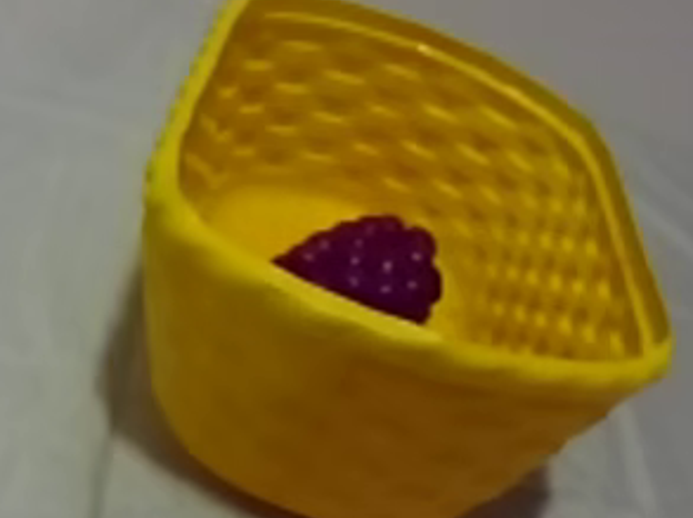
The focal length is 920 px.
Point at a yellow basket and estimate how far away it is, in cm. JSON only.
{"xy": [407, 410], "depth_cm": 26.2}
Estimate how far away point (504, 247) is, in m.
0.422
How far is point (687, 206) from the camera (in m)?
0.614
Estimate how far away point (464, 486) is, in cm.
29.9
